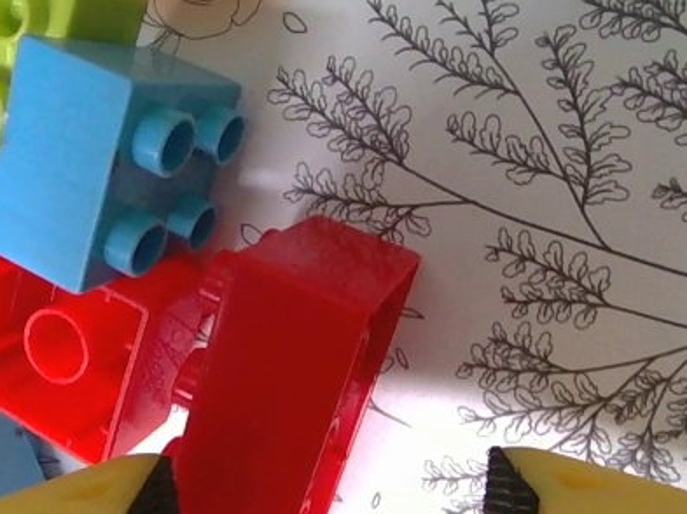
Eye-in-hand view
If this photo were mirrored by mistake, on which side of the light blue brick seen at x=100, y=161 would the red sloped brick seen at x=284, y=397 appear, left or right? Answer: left
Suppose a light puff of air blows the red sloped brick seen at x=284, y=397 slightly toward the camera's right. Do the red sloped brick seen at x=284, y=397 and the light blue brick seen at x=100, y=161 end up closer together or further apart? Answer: further apart
